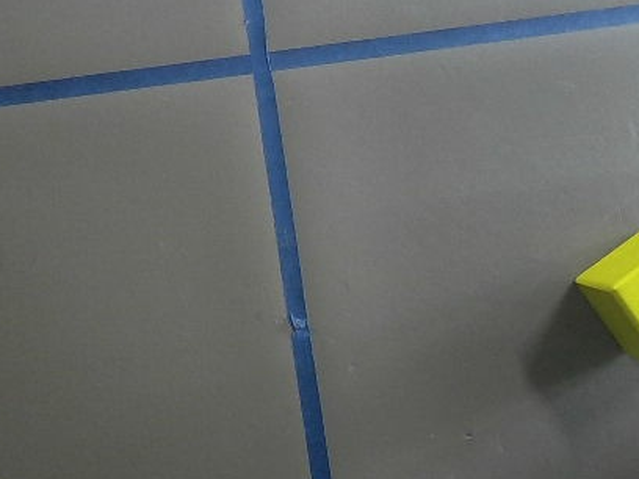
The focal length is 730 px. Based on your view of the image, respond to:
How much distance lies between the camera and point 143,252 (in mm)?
363

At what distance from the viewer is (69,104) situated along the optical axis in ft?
1.186

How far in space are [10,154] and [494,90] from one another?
242 millimetres

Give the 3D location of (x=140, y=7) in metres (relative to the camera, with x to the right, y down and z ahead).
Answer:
(-0.088, -0.115, 0.362)

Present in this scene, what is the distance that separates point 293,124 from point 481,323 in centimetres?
13.8

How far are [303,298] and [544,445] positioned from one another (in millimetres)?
144

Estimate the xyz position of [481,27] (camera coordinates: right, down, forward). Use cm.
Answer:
(8.3, -10.9, 36.7)

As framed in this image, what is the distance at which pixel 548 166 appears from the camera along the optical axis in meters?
0.369

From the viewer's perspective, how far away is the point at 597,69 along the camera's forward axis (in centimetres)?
36.9

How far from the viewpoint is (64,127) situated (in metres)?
0.361

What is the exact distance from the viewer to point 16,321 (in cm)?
36.1

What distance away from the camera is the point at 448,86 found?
1.204 feet

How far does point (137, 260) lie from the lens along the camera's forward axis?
363mm

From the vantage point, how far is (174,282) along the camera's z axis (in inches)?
14.30

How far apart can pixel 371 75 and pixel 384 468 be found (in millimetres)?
198

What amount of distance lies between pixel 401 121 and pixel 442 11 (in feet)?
0.197

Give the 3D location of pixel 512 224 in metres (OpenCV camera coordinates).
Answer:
(0.099, -0.008, 0.368)

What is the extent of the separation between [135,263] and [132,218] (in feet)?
0.073
